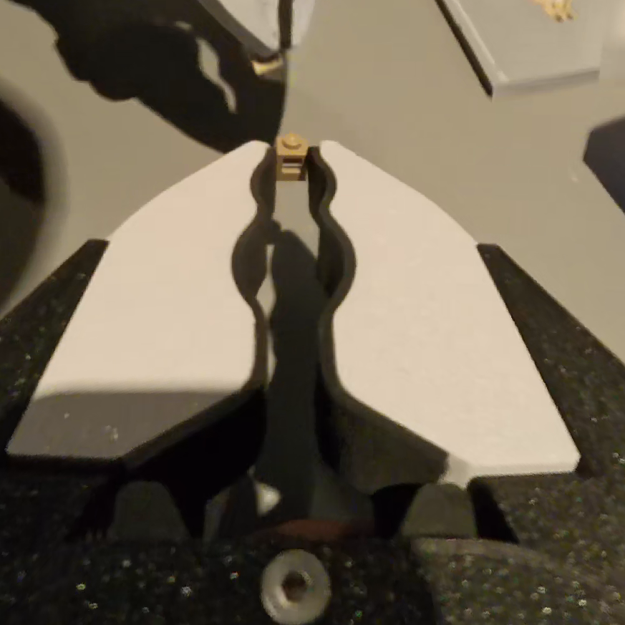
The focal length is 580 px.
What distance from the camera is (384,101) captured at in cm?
21.2

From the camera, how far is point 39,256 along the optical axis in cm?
18.5

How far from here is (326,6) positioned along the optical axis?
0.747ft

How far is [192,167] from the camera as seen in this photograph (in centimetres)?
19.8

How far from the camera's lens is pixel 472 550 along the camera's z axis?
2.32 inches

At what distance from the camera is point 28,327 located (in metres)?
0.080

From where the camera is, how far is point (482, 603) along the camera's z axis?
0.184ft

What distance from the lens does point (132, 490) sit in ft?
0.212

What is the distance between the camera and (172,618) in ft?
0.177
